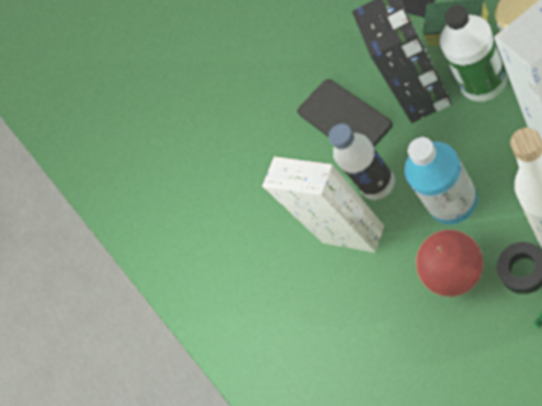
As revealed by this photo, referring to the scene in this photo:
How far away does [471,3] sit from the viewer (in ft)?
3.575

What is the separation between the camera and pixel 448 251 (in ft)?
2.928

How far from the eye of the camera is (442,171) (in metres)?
0.899

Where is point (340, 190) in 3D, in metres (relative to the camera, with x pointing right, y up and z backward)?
(0.083, 0.014, -0.922)

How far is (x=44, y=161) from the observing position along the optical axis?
55.33 inches

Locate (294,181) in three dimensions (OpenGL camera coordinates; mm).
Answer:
(29, 25, -912)

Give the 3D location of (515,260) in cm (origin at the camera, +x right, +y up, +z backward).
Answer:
(29.9, -7.2, -92.2)

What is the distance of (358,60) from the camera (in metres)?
1.184

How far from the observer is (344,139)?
0.956m

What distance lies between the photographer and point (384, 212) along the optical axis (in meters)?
1.044

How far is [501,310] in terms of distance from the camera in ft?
2.979

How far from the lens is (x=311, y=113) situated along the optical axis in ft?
3.838
